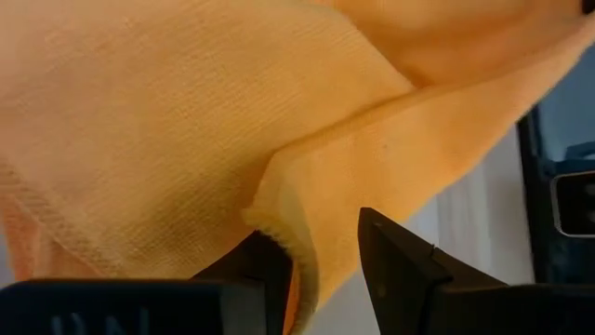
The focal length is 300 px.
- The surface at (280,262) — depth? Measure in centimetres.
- It's roughly 6.5 centimetres from the lens.
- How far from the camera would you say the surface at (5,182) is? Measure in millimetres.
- The surface at (5,182) sits about 84 millimetres away.
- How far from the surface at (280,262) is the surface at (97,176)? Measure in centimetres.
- I'd say 6.8 centimetres.
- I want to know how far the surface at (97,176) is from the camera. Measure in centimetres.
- It's about 9.4 centimetres away.
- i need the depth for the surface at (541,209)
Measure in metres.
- The depth is 0.215 metres.
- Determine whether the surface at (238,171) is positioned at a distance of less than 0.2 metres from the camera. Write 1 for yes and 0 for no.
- 1
